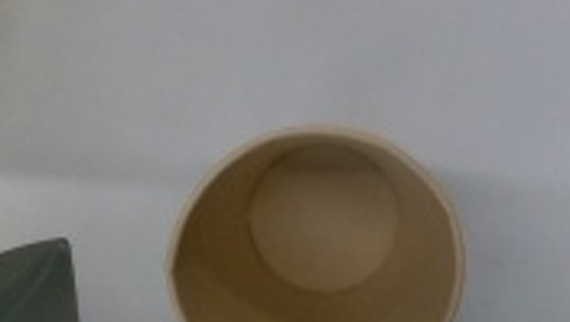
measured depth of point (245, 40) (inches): 10.1
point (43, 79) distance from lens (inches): 10.3
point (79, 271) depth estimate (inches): 10.5
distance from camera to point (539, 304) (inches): 10.0
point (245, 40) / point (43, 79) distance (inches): 2.9
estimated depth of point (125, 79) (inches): 10.2
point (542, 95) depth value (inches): 9.8
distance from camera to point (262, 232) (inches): 10.1
